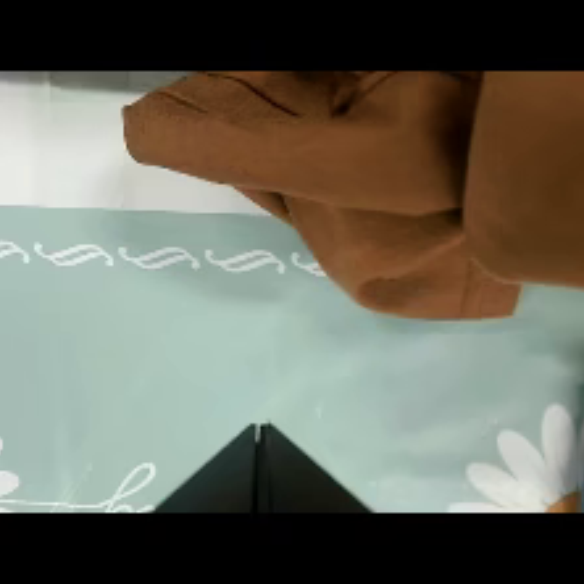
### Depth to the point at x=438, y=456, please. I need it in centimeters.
I'd say 28cm.

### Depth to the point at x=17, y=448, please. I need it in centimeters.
I'd say 28cm.

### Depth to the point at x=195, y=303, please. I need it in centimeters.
I'd say 27cm.

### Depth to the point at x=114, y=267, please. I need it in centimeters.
I'd say 26cm.

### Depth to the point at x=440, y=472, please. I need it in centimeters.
I'd say 28cm.

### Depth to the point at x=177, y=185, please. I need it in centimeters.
I'd say 26cm.

